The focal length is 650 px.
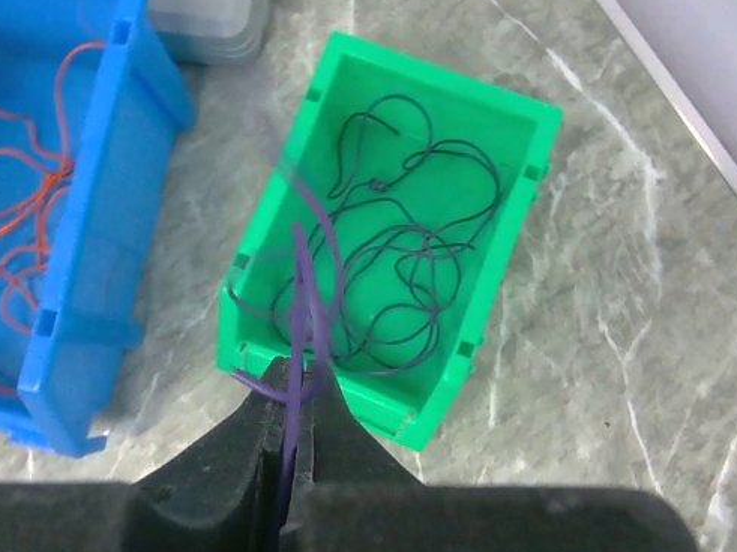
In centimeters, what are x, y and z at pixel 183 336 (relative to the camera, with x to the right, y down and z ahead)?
(-11.1, 3.6, 38.3)

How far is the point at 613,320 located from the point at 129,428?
0.289 metres

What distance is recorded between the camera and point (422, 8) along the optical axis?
1.342ft

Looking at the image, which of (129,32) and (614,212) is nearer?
(129,32)

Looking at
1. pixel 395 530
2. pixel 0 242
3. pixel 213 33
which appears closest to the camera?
pixel 395 530

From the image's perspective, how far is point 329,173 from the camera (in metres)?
0.382

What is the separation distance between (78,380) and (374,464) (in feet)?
0.902

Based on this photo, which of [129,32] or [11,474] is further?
[11,474]

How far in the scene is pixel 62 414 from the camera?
29.4 centimetres

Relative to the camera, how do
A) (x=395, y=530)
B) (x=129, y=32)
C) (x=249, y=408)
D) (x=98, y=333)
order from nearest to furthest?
(x=395, y=530)
(x=249, y=408)
(x=129, y=32)
(x=98, y=333)

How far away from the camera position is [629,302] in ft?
1.256

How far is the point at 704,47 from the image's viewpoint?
0.403 meters

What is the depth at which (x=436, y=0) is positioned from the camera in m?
0.410

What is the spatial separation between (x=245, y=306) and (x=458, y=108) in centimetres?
14.6

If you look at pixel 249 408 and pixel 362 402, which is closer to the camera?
pixel 249 408

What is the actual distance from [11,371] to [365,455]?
0.365 meters

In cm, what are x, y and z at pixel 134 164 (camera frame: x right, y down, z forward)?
(-12.5, -6.0, 34.1)

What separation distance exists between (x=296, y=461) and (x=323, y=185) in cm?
30.4

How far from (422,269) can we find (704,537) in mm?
214

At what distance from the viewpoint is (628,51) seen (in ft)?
1.325

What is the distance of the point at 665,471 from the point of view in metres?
0.370

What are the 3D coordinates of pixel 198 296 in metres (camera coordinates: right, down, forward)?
(-0.103, 0.012, 0.386)

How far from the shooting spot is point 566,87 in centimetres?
40.1
